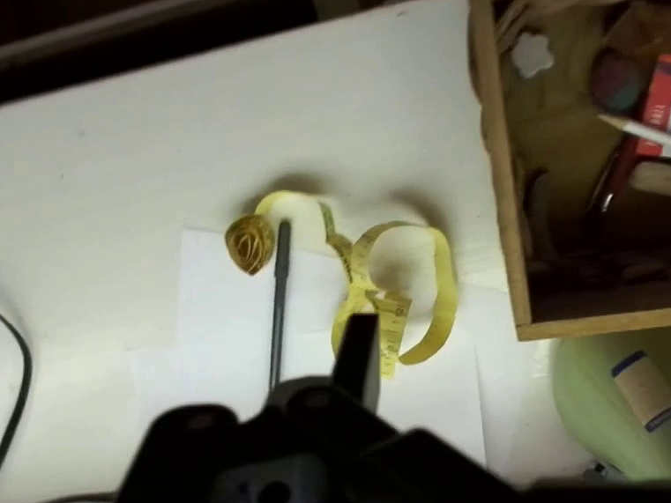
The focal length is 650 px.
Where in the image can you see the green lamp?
(608, 413)

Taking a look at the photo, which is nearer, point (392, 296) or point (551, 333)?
point (551, 333)

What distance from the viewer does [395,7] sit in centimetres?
42.8

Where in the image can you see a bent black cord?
(26,361)

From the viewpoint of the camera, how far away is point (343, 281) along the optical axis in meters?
0.487

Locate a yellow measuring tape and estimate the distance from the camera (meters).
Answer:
(442, 301), 0.470 meters

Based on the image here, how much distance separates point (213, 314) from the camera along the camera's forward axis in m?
0.520

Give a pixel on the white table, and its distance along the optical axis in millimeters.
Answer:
[80, 169], 515 millimeters

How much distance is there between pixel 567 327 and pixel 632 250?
12.5 cm

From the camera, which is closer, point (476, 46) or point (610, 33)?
point (476, 46)

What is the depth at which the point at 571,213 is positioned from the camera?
42.8 cm

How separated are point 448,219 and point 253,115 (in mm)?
156

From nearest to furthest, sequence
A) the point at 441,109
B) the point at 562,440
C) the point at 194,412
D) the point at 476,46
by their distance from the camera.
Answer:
the point at 194,412, the point at 476,46, the point at 441,109, the point at 562,440

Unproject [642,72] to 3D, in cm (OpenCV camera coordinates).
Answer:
(19.2, -11.3, 38.6)

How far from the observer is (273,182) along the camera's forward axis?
481mm

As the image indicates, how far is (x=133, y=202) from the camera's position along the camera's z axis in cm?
51.1

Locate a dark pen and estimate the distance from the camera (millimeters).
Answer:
(279,301), 498 millimeters

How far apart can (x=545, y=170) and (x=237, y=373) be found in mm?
284

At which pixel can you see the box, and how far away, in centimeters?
(509, 214), 33.6 centimeters

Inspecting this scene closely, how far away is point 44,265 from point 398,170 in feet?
0.957

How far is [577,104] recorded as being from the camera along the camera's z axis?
411 mm

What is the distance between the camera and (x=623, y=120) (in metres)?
0.391

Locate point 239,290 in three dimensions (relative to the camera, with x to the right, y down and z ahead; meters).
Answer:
(-0.072, 0.030, 0.509)
